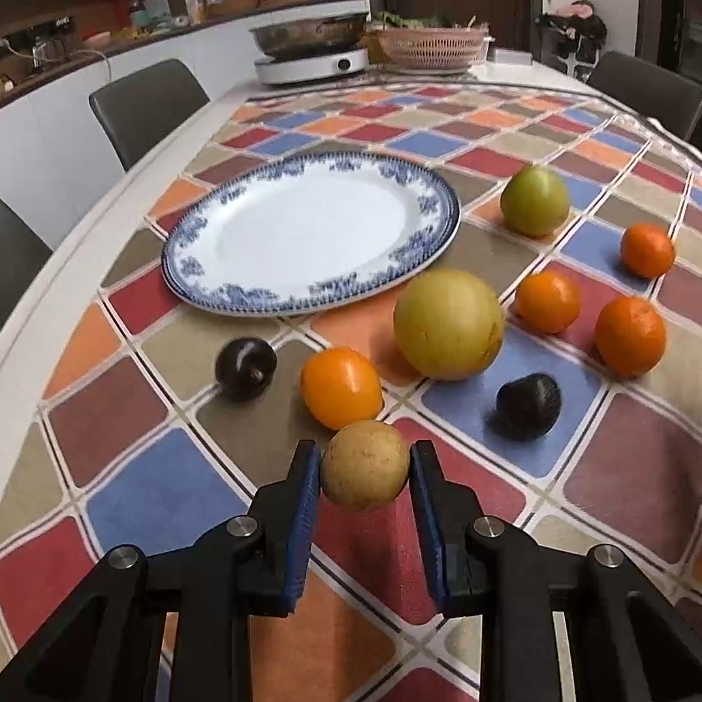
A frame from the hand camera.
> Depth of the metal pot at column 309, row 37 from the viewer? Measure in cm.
60.6 cm
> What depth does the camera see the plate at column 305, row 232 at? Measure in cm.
27.5 cm
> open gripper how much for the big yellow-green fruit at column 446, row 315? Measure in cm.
4.6 cm
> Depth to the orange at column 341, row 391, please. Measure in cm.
15.6 cm
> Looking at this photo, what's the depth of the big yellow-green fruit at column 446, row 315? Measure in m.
0.156 m
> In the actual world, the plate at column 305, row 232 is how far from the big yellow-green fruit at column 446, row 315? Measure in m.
0.157 m
